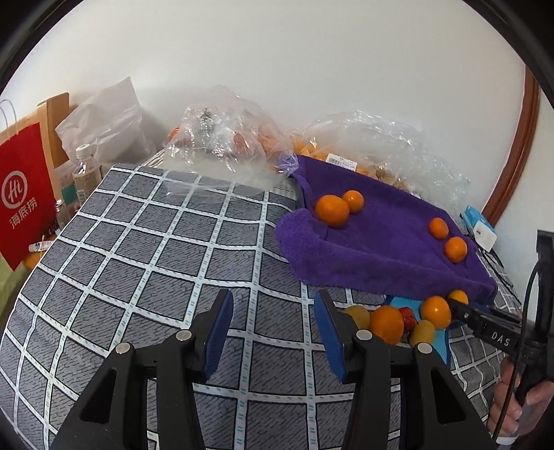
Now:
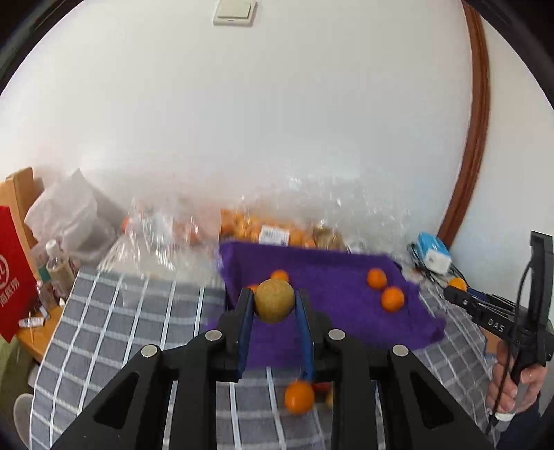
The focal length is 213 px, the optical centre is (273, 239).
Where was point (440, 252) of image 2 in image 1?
[488, 227]
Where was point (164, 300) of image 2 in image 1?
[220, 198]
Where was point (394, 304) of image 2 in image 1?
[457, 254]
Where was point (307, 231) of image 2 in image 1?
[370, 170]
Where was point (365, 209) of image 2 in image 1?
[426, 162]
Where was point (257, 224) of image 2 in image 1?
[322, 151]
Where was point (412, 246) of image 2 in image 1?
[461, 216]
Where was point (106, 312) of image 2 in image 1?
[140, 205]
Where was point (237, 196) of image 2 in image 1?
[300, 125]
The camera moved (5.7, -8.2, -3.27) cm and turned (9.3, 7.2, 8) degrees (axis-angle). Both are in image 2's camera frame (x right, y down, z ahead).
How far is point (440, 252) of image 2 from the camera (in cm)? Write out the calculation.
Same point in image 1: (488, 227)
Lens distortion: too large to triangulate
Depth ≈ 45.3 cm
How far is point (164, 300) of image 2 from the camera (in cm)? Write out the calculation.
Same point in image 1: (220, 198)
Lens distortion: too large to triangulate
Depth ≈ 25.7 cm
